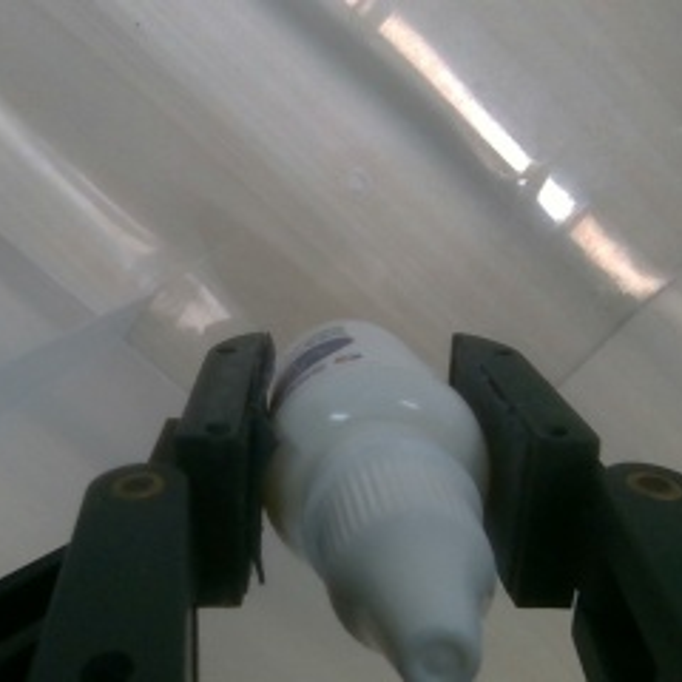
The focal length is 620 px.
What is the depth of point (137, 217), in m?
0.156
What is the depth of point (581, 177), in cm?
14.8
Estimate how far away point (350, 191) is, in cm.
15.2
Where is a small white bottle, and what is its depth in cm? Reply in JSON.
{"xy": [373, 493], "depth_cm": 7.0}
